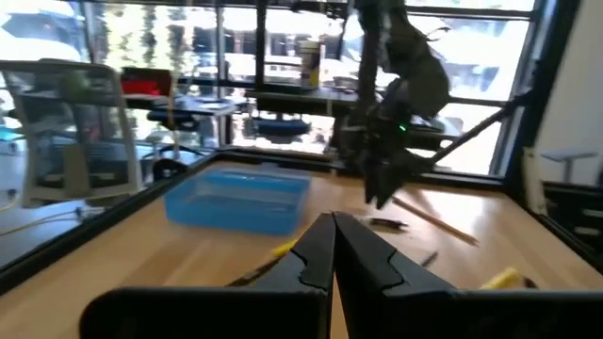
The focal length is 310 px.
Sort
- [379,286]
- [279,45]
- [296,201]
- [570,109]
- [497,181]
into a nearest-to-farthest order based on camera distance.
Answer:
[379,286] < [296,201] < [497,181] < [570,109] < [279,45]

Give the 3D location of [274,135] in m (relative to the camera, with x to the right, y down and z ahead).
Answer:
(-0.256, -0.324, 2.644)

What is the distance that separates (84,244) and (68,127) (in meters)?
1.487

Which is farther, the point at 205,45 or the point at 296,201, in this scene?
the point at 205,45

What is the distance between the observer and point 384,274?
63mm

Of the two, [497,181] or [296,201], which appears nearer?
[296,201]

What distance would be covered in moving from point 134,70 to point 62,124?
97.9 centimetres

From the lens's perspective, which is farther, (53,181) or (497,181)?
(53,181)

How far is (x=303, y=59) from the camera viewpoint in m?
1.402

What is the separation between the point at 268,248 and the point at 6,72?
1796 millimetres

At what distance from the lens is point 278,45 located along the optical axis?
3.089 metres

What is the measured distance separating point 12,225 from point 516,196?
8.528ft

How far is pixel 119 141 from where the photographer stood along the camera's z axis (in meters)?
1.591

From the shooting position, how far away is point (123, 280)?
346 millimetres

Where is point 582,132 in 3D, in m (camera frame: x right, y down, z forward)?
(2.015, -0.291, 2.182)

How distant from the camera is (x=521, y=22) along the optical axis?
9.566 ft

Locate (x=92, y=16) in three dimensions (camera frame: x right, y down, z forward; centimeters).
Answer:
(-223.6, -165.1, 318.6)

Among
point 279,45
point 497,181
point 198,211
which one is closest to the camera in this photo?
point 198,211

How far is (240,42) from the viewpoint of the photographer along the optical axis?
10.555 feet

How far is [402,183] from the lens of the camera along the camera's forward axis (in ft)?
1.588

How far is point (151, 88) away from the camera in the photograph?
2291 millimetres

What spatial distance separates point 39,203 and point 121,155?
0.425m

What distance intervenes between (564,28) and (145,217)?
844 millimetres
